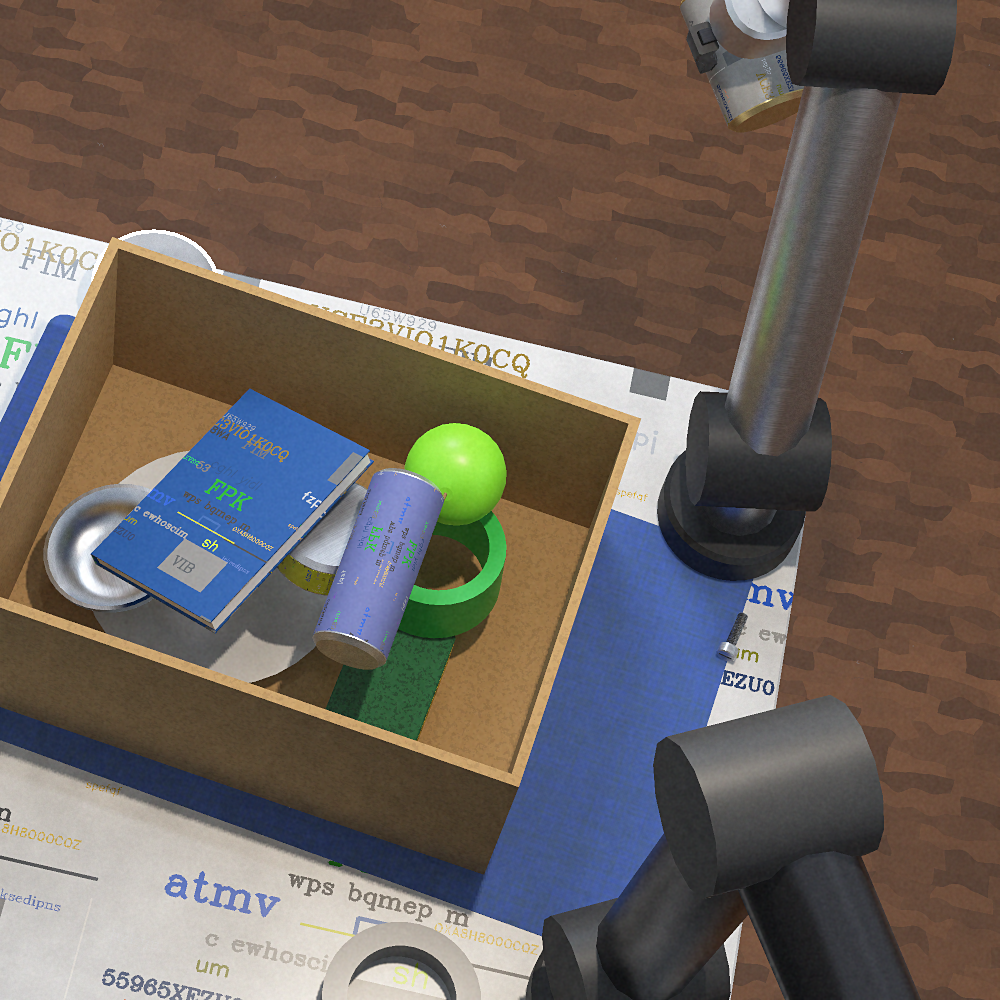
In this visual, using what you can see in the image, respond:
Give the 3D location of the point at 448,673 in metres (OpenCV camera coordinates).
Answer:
(-0.038, 0.128, 2.125)

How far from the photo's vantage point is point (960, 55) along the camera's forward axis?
3.446 metres

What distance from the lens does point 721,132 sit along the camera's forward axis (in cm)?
334.4

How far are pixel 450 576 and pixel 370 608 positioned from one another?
217mm

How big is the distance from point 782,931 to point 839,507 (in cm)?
157.2

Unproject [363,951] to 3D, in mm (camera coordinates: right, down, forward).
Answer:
(-95, 313, 1997)

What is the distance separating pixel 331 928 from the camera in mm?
2026

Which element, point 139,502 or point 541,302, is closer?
point 139,502

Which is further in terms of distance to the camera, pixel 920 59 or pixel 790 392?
pixel 790 392

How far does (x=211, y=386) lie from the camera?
2187 mm

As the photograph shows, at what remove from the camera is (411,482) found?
6.522ft

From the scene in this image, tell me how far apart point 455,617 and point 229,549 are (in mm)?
179

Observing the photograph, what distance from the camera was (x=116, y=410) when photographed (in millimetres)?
2186

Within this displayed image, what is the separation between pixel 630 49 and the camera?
133.10 inches

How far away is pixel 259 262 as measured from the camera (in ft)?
10.417

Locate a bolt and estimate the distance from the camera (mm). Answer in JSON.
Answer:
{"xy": [729, 646], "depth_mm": 2154}

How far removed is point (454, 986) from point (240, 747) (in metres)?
0.222
